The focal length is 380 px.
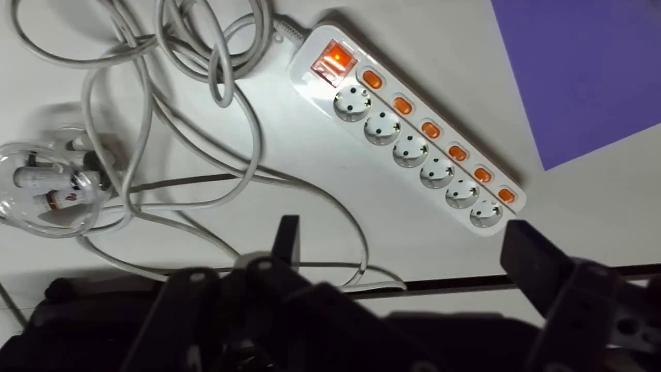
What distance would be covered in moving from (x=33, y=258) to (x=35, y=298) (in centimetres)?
8.7

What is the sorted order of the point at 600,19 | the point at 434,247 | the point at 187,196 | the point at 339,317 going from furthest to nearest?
the point at 434,247, the point at 187,196, the point at 600,19, the point at 339,317

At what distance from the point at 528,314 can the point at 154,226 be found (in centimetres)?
56.5

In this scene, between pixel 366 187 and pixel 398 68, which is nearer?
pixel 398 68

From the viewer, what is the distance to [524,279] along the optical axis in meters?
0.143

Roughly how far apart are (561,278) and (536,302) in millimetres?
16

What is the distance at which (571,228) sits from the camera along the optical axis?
509 millimetres

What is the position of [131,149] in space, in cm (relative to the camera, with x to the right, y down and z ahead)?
(-24.4, -4.7, 46.2)

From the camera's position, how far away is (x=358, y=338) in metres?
0.079

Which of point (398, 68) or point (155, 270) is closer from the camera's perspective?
point (398, 68)

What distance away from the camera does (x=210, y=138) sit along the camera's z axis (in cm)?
45.3

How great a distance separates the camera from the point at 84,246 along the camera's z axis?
52.9 cm

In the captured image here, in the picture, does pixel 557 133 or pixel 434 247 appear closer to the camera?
pixel 557 133

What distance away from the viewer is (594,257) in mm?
535

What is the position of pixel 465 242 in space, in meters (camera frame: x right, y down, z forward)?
(0.182, 0.074, 0.521)

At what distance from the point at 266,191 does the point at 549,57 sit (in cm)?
35.6

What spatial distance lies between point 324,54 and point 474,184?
0.230 m

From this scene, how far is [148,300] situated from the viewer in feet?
1.777

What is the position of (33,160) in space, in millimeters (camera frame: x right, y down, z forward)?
(-329, -30, 418)

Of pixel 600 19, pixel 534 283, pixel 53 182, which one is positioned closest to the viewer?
pixel 534 283

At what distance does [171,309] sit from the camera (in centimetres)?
9.4

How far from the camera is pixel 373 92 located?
15.21 inches

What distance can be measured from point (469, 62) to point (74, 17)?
1.359 feet
